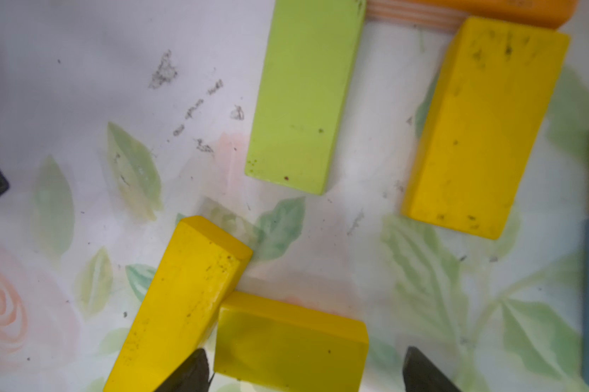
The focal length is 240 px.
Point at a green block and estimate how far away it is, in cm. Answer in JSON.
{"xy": [302, 91], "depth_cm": 8.1}
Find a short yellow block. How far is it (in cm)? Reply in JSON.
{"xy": [291, 351], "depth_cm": 9.5}
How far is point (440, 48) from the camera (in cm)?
8.4
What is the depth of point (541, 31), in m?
0.07
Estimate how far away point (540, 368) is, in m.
0.10
